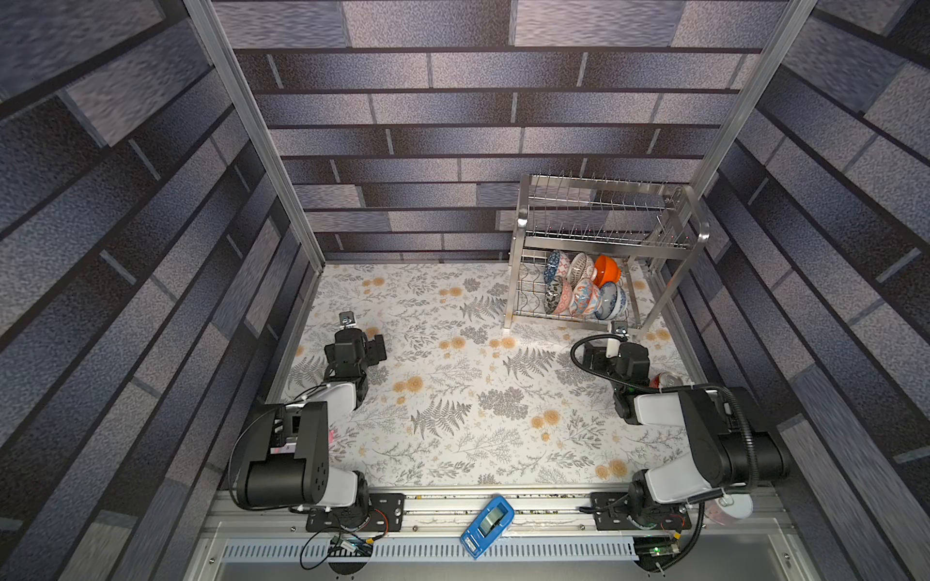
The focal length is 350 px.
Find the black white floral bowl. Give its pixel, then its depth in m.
(552, 290), 1.094 m
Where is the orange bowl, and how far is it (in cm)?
(607, 270), 106.1 cm
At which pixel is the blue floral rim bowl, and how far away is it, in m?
(610, 302), 1.063 m
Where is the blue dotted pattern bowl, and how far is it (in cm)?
(553, 260), 116.1 cm
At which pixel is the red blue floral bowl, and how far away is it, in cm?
(585, 296), 107.6 cm
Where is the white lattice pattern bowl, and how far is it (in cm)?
(577, 266), 115.8 cm
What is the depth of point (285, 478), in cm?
43.7
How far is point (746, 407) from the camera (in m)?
0.49
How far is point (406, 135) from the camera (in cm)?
93.1
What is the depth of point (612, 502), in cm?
76.2
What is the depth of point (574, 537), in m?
0.73
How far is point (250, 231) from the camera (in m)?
0.89
